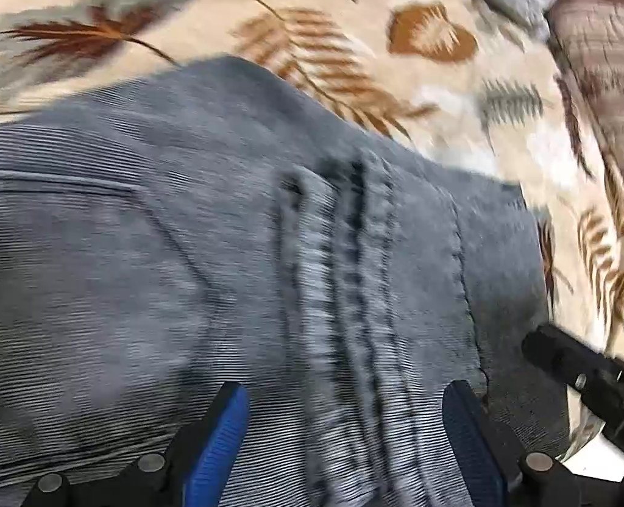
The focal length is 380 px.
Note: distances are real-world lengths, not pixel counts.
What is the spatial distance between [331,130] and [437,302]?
103 millimetres

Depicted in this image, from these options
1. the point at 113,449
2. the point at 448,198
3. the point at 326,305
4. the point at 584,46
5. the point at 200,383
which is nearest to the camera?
the point at 113,449

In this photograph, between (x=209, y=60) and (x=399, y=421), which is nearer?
(x=399, y=421)

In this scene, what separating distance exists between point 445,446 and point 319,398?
61 mm

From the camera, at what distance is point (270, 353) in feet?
0.483

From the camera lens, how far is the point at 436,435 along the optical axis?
141 millimetres

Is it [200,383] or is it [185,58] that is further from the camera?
[185,58]

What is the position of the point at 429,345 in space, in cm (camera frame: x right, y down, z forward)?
(5.4, 4.2, 16.2)

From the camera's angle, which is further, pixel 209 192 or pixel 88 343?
pixel 209 192

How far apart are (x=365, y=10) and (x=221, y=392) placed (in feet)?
1.140

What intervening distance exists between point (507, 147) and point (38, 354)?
379 mm

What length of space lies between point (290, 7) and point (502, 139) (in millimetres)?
228

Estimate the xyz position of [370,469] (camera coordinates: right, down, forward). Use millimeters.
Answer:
(23, 87, 132)

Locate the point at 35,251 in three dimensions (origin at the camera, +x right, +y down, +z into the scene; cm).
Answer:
(-10.4, -0.4, 11.2)

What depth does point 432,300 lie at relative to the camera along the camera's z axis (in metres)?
0.173

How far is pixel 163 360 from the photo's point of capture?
12.6 centimetres

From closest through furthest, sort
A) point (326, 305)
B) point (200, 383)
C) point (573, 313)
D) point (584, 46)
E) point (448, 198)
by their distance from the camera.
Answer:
point (200, 383), point (326, 305), point (448, 198), point (573, 313), point (584, 46)

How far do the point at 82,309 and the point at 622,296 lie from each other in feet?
1.544

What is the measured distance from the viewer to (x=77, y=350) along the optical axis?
0.111 meters

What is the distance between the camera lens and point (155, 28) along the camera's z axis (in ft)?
0.665

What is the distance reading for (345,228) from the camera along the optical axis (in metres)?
0.167

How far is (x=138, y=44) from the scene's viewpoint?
0.633ft

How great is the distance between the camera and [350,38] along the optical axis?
275 mm
